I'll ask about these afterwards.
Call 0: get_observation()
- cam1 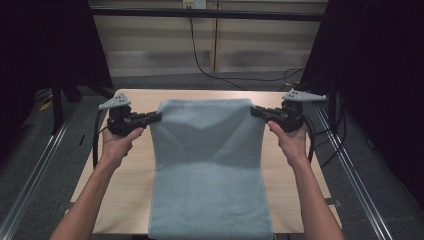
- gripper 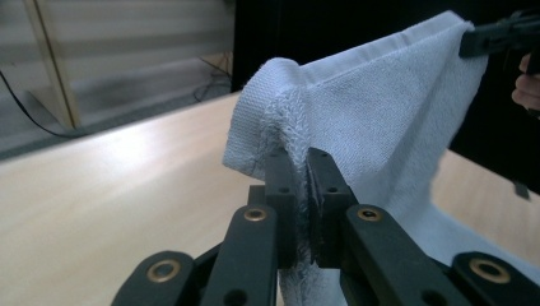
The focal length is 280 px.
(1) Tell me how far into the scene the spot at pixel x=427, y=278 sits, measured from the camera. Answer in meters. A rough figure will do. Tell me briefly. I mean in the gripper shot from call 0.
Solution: 0.05 m from the camera.
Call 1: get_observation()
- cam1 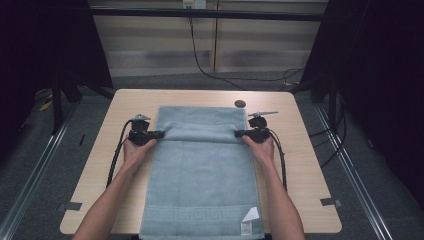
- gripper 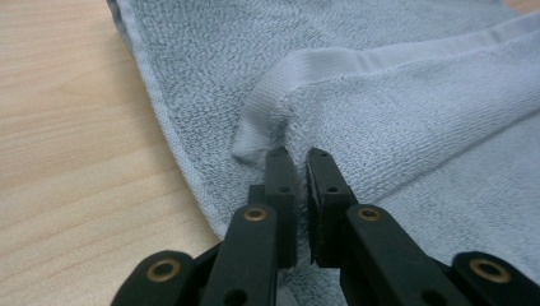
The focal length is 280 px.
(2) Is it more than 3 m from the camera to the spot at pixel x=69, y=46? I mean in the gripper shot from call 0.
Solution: No
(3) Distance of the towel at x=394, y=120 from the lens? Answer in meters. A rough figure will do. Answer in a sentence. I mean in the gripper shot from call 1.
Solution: Its depth is about 0.14 m.
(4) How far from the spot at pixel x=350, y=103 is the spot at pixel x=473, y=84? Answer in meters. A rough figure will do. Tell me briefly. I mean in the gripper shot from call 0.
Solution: ~0.18 m
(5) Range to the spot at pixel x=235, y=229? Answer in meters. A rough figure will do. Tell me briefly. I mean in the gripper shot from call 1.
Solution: Around 0.07 m.
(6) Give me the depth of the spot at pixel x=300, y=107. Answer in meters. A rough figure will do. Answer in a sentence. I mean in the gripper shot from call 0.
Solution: I'd say 0.11 m.
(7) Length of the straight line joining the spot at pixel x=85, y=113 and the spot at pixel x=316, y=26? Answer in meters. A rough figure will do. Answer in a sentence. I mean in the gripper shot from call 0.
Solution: The distance is about 1.25 m.
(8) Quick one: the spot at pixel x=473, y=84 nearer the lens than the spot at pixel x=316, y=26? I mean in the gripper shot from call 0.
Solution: Yes
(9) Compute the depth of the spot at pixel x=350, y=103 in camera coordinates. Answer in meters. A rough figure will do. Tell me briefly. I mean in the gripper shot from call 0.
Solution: Close to 0.16 m.
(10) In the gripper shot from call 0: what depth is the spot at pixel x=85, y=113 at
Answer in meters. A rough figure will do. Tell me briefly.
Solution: Depth: 1.44 m.
